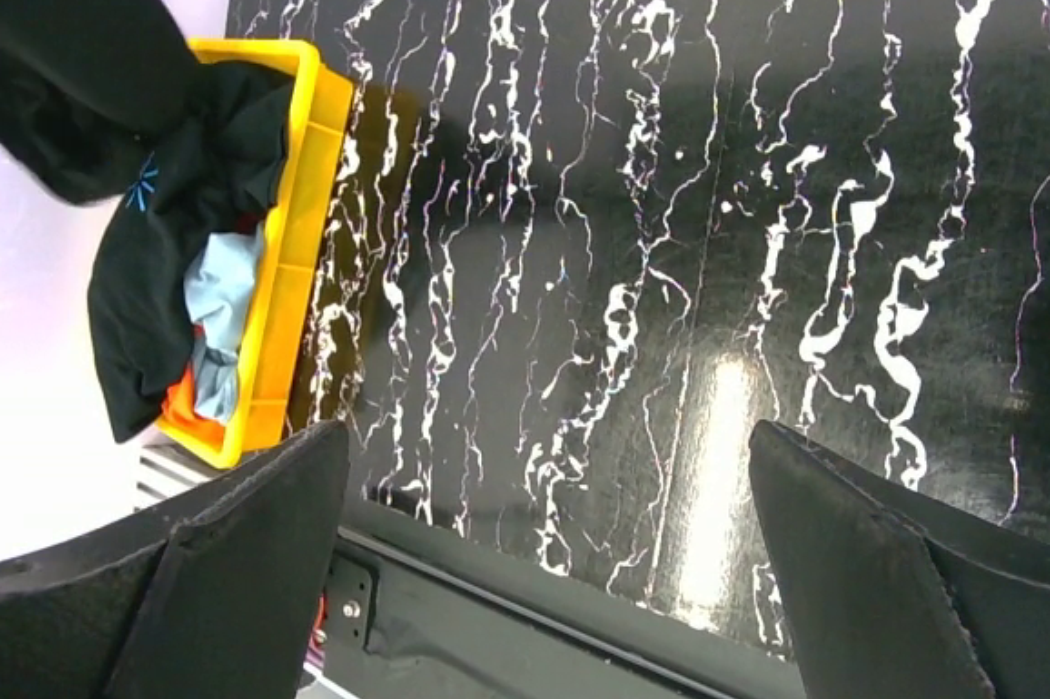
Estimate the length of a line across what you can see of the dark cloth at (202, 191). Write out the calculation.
Real size ≈ 32.0 cm
Edge pixels: (100, 384), (267, 69)
Size in the image = √((267 - 100)² + (384 - 69)²) = 357 px
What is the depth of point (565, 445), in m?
0.492
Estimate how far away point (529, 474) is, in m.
0.508
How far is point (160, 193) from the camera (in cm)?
55.9
